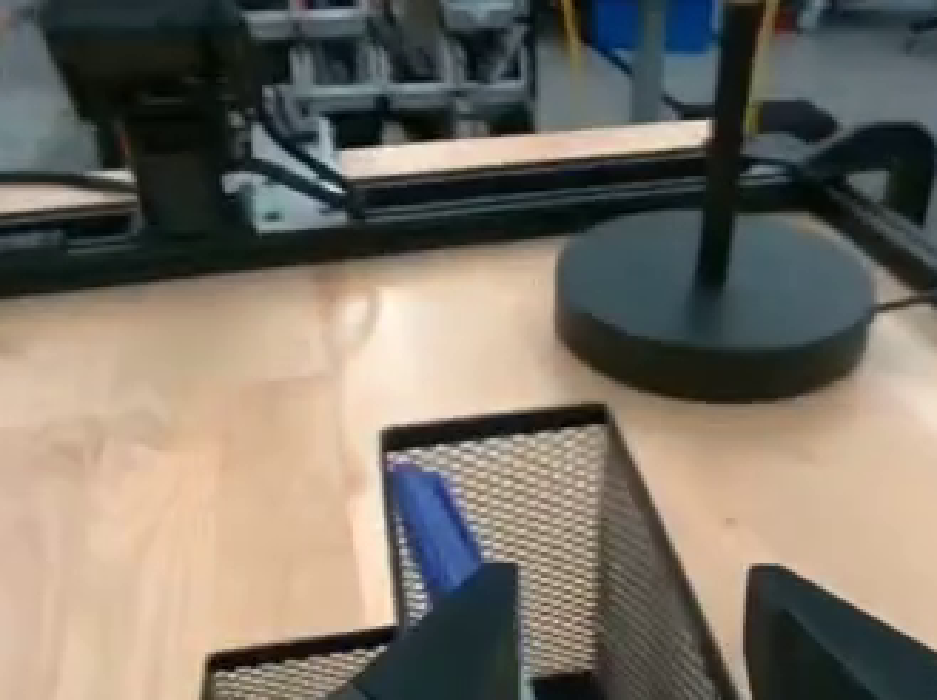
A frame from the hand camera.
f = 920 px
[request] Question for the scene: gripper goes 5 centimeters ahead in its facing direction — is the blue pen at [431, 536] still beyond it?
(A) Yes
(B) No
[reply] (A) Yes
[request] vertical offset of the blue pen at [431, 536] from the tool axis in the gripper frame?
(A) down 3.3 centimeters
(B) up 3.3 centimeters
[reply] (A) down 3.3 centimeters
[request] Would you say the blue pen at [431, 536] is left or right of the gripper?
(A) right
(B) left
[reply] (B) left
